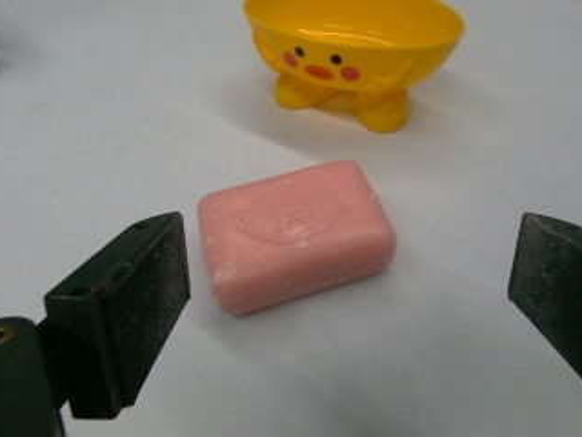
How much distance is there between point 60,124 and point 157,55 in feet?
0.312

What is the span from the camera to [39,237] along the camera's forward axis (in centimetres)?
20.9

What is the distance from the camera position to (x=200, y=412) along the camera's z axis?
146 millimetres

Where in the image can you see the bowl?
(353, 44)

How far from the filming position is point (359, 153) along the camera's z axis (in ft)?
0.732

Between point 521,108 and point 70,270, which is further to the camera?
point 521,108

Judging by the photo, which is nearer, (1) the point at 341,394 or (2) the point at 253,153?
(1) the point at 341,394

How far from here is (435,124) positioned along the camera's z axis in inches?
9.13

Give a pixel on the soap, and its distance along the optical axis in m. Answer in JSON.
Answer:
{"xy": [295, 235], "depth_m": 0.156}

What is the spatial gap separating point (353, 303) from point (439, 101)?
152mm

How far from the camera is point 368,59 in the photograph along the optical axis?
0.191 metres

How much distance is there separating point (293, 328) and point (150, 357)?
90 millimetres

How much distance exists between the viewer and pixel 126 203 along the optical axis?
218 millimetres

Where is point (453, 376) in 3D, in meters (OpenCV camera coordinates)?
(0.061, 0.059, 0.143)

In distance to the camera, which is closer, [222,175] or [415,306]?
[415,306]

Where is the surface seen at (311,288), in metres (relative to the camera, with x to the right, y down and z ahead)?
(0.009, 0.029, 0.162)

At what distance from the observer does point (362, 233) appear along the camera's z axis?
0.155 m

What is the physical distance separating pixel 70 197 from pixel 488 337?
0.725 ft

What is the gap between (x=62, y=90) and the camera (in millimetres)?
300
